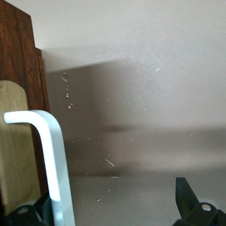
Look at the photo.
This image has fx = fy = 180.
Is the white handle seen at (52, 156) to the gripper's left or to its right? left
